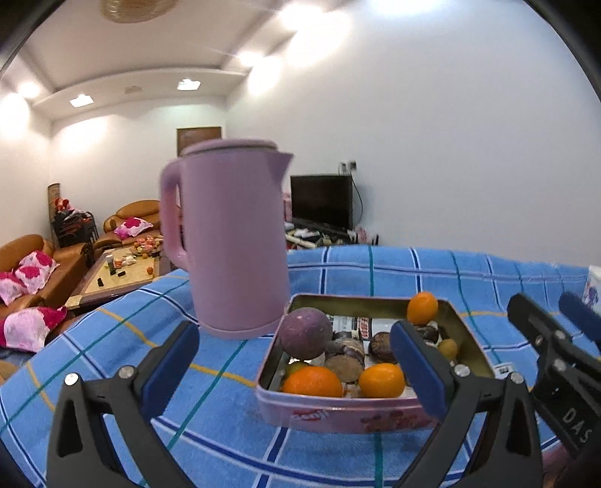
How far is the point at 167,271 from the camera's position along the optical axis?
52.37 inches

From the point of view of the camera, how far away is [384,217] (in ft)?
5.337

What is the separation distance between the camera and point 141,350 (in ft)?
0.702

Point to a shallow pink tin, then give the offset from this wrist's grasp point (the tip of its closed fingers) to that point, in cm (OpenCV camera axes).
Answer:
(357, 417), offset (4.6, 8.0, 0.0)

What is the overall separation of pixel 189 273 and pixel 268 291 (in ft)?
0.336

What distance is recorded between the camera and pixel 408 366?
0.084 meters

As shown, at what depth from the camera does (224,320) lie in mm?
261

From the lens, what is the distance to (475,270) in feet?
1.023

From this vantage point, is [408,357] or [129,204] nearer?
[408,357]

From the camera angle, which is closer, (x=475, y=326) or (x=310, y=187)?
(x=475, y=326)

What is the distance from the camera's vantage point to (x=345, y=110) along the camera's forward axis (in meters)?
1.639

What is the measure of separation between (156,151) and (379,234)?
387.6cm

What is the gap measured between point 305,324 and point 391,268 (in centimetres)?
22.0

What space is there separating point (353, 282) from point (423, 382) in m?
0.281

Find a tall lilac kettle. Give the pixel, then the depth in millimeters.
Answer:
(233, 240), 236 millimeters

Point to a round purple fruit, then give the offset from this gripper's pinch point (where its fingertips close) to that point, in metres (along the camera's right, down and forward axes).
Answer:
[305, 332], offset (0.010, 0.030, 0.058)

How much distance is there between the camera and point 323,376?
0.517ft

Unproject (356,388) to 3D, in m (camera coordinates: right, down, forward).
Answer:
(0.059, 0.124, 0.187)

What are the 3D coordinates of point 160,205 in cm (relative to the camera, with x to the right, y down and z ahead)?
(-19.4, -7.4, 28.9)

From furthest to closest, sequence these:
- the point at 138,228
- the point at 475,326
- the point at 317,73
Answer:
1. the point at 138,228
2. the point at 317,73
3. the point at 475,326
